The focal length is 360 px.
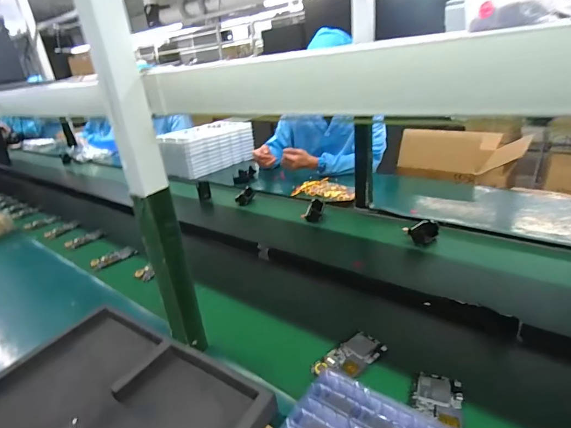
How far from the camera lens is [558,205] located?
107.8 cm

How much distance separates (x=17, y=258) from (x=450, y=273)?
1327 mm

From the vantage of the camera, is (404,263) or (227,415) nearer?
(227,415)

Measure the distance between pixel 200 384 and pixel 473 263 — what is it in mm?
656

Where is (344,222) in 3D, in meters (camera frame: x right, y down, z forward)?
(0.167, 0.024, 1.046)

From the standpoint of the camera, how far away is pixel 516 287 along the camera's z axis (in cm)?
79.3

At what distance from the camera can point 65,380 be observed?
616 millimetres

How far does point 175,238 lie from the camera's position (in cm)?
52.9

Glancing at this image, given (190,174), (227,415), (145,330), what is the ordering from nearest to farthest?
(227,415), (145,330), (190,174)

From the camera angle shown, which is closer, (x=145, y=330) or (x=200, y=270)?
(x=145, y=330)

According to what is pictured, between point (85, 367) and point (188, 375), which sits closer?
point (188, 375)

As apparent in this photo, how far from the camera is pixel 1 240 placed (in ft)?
3.91

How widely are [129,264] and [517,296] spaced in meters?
0.92

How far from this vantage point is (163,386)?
544mm

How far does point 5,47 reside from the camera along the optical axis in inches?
70.44

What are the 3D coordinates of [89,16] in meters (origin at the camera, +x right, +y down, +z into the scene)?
(-0.218, -0.219, 0.397)

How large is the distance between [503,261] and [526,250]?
58 millimetres

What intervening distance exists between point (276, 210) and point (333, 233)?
23.1 cm

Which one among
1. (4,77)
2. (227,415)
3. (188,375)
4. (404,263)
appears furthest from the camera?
(4,77)

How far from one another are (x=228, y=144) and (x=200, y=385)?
1319 millimetres

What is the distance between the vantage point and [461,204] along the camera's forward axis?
107.6 cm

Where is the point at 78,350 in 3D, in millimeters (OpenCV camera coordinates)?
(-382, 252, 645)

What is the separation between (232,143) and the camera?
5.704ft
